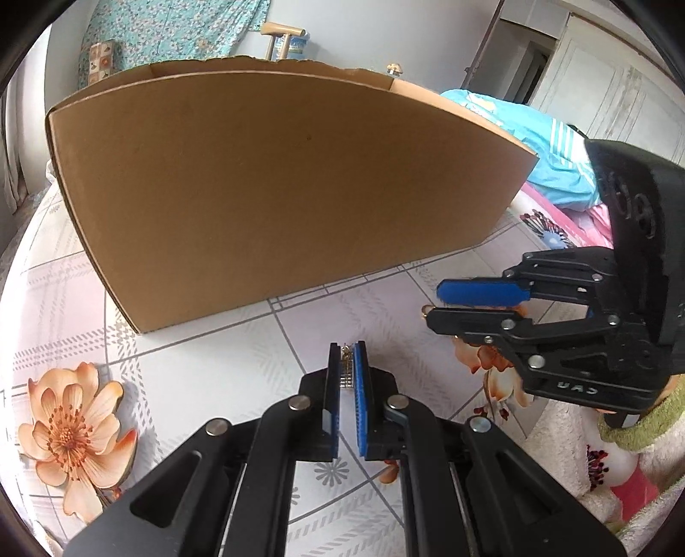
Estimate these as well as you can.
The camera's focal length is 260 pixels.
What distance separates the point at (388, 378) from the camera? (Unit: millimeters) 96 mm
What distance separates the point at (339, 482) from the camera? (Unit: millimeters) 92 mm
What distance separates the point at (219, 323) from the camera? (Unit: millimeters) 125 mm
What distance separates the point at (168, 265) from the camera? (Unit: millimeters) 87 mm
